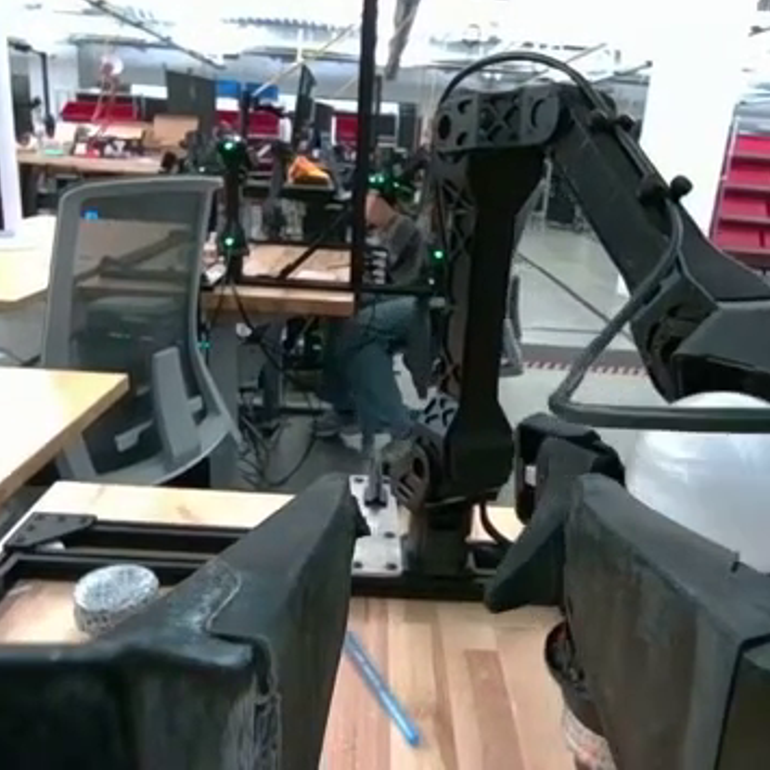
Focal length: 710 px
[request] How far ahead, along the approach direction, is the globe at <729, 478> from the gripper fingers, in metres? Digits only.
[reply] 0.112
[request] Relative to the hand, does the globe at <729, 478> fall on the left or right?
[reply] right
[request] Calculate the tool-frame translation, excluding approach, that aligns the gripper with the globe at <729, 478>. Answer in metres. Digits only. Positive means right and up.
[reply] (0.100, -0.053)
